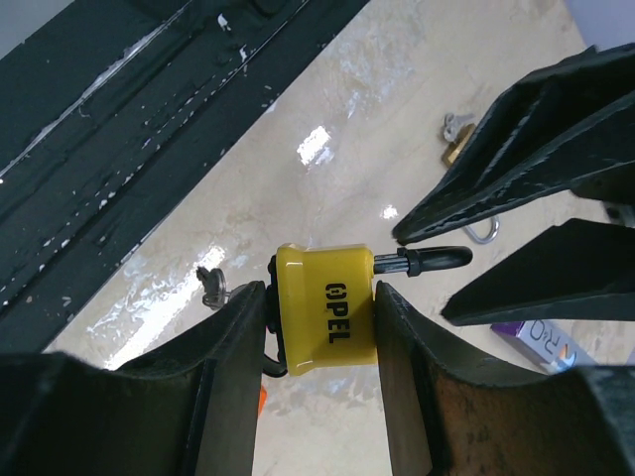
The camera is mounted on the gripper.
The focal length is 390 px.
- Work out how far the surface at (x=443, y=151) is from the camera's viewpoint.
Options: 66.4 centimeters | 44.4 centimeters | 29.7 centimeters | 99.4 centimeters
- 44.4 centimeters
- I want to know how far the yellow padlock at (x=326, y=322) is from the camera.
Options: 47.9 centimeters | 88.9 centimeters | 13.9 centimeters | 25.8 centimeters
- 13.9 centimeters
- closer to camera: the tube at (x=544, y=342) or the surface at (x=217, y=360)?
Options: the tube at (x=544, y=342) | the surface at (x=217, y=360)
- the surface at (x=217, y=360)
